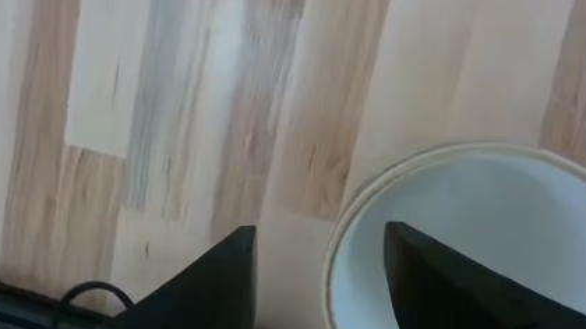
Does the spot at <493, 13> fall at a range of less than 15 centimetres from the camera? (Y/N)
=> N
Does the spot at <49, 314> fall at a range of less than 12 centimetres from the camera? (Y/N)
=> N
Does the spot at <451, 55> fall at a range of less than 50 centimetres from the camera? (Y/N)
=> Y
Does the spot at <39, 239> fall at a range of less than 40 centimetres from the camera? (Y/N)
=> Y
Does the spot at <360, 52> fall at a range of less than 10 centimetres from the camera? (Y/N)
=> N
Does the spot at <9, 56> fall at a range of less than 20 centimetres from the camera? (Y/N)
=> N
